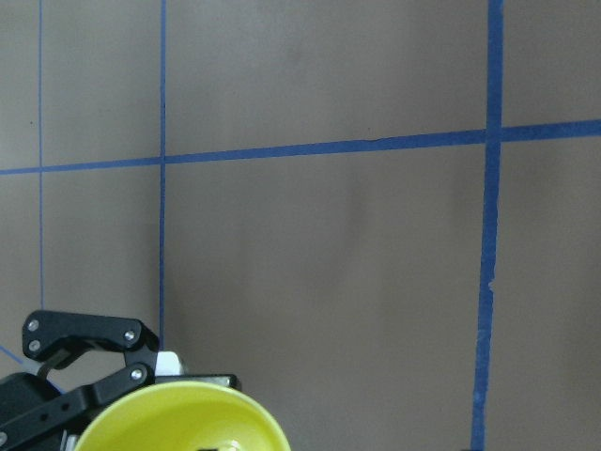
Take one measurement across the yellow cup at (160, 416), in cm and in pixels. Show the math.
Actual size ≈ 7.0 cm
Edges: (99, 416), (270, 416)
Size in the image = 270 − 99 = 171 px
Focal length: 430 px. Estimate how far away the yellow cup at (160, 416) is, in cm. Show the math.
Depth = focal length × actual size ÷ size in the image = 430 × 7.0 ÷ 171 = 17.6 cm
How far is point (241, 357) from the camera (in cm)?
46.9
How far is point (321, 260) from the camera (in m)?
0.396
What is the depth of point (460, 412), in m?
0.318
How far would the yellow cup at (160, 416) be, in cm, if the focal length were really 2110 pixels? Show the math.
Depth = focal length × actual size ÷ size in the image = 2110 × 7.0 ÷ 171 = 86.4 cm
